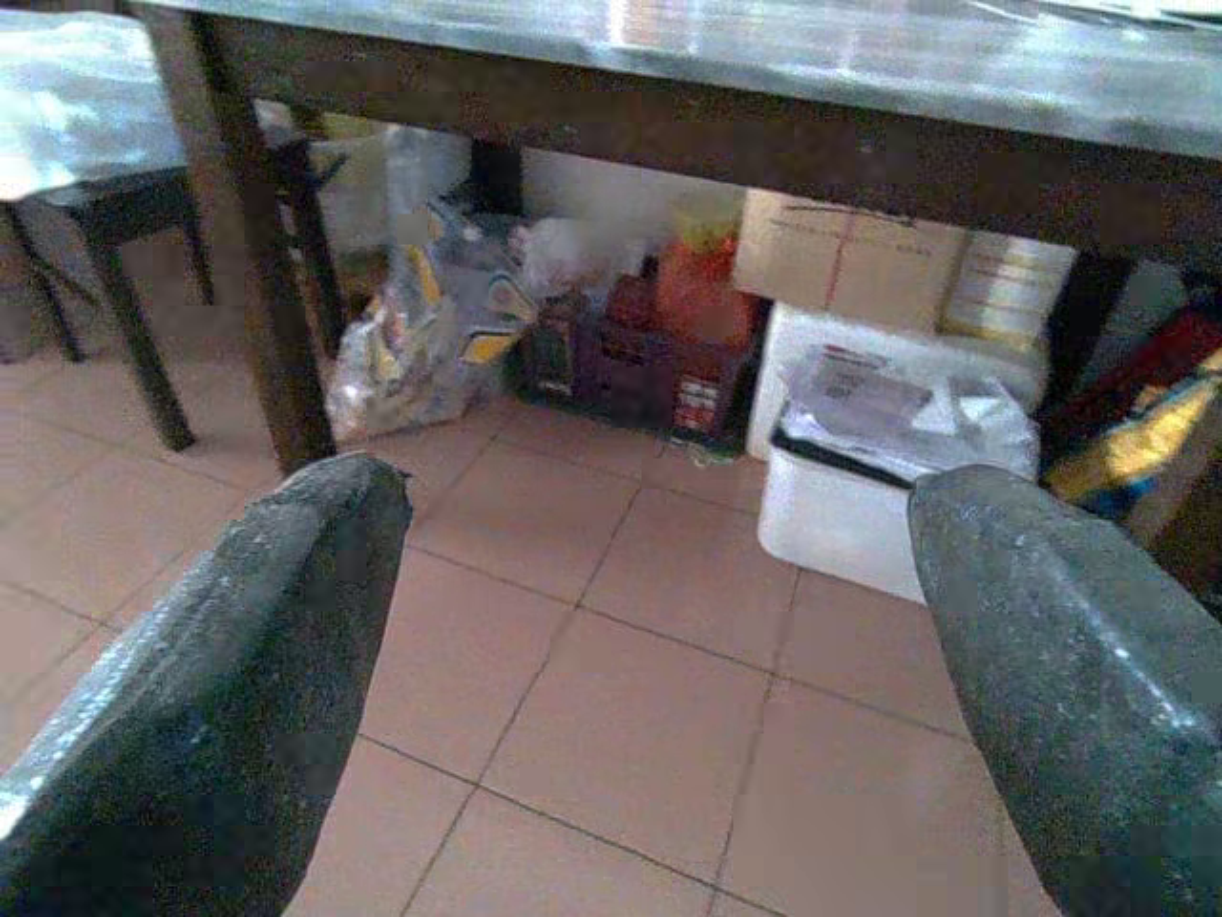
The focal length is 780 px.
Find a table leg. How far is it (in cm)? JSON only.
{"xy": [210, 104], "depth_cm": 79.4}
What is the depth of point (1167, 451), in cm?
92.8
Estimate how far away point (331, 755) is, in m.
0.076
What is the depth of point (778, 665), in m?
1.023
